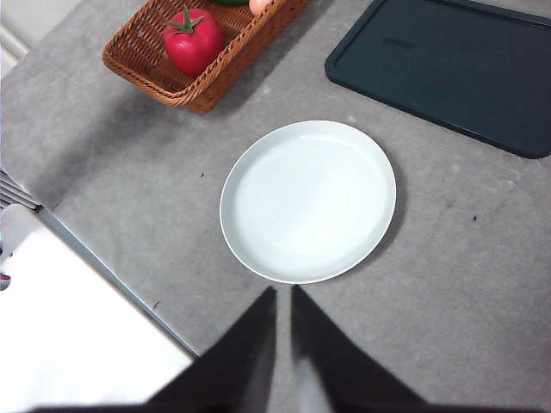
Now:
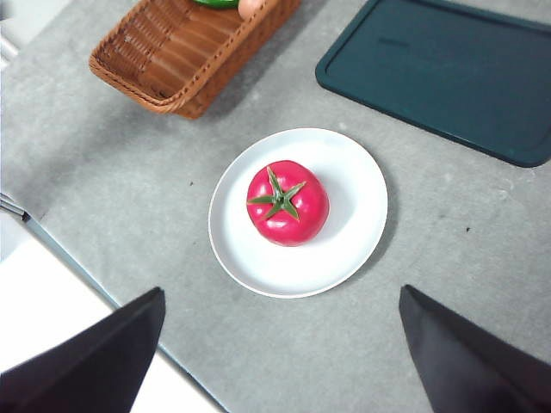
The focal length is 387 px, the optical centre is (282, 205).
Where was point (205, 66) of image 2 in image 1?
[217, 60]
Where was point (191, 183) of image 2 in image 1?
[202, 175]
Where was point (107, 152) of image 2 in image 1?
[119, 145]
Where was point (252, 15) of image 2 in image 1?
[263, 11]
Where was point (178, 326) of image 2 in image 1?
[189, 312]
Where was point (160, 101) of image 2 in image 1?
[173, 94]
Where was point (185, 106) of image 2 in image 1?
[197, 99]
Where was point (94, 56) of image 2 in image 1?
[107, 50]
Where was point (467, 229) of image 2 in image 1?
[474, 218]
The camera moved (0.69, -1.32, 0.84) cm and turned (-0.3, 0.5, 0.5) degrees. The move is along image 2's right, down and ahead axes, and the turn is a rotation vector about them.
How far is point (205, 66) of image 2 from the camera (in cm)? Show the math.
In image 1: (217, 60)
Lens distortion: small
Corrected for the turn = (217, 60) rotated by (0.3, -0.5, -0.5) degrees = (212, 58)
Shift in y = 58 − 66 = -8 px, too small to triangulate
Depth ≈ 44.2 cm
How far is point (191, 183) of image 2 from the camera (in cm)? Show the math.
In image 1: (202, 175)
Lens distortion: small
Corrected for the turn = (202, 175) rotated by (0.3, -0.5, -0.5) degrees = (198, 174)
Shift in y = 174 − 183 = -9 px, too small to triangulate
Depth ≈ 46.3 cm
